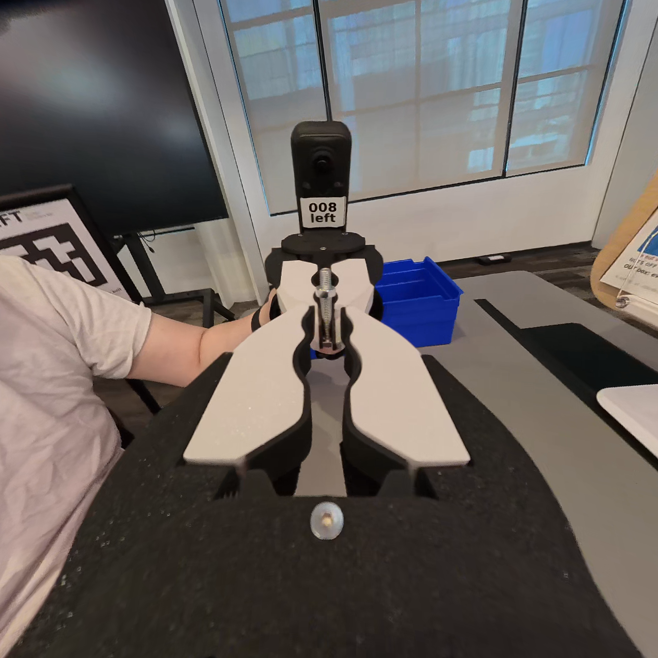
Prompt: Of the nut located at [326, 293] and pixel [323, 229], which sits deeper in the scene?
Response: Pixel [323, 229]

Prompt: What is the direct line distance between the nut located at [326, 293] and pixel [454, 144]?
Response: 306 cm

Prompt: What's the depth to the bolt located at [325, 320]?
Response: 15 cm

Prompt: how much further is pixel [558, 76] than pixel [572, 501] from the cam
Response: 198 cm

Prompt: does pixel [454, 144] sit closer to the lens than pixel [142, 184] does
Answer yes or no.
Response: No

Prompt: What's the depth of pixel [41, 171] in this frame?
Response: 140 cm

